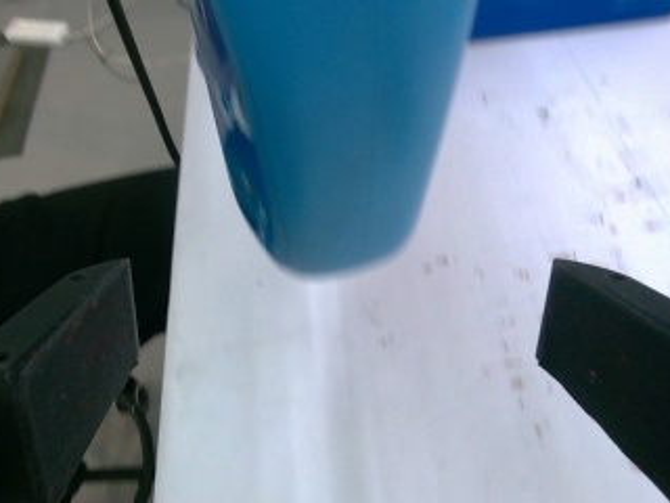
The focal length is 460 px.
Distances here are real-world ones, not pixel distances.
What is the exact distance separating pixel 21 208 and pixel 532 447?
1.453 feet

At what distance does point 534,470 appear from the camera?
8.63 inches

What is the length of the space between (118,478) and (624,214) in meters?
0.782

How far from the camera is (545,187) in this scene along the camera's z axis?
0.300m

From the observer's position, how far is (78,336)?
0.227ft

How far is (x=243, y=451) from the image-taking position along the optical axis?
0.224 meters

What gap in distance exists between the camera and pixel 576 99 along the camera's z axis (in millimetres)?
339

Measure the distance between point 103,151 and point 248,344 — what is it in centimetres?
129.4

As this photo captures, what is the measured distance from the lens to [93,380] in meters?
0.074

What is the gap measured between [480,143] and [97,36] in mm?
1764

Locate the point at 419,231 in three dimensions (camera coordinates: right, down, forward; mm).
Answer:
(51, -12, 286)

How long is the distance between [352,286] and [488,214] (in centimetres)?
9.7

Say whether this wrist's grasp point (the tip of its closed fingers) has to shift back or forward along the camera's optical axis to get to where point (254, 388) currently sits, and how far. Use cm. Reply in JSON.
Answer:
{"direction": "forward", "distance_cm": 12.7}

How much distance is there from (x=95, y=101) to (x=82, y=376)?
162.9cm

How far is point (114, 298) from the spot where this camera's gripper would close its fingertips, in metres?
0.050

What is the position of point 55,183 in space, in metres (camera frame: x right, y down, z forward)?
(-0.816, -0.199, 1.252)

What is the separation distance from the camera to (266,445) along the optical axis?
8.87 inches

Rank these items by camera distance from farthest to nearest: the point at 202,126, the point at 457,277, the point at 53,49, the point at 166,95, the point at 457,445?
the point at 53,49
the point at 166,95
the point at 202,126
the point at 457,277
the point at 457,445

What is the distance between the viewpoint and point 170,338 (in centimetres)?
25.5

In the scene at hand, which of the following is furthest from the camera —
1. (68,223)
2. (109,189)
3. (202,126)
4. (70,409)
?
(109,189)

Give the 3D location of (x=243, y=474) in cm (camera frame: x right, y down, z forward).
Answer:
(-4.5, 11.0, 21.9)

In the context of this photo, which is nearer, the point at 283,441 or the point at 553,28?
the point at 283,441

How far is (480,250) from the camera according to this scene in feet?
0.913

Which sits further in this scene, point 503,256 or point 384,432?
point 503,256

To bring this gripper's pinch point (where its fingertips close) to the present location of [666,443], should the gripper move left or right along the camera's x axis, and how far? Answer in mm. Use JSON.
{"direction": "right", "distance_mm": 51}

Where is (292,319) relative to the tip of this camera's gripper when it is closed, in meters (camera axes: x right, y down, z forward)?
(-0.024, 0.030, 0.146)

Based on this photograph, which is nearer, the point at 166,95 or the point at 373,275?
the point at 373,275
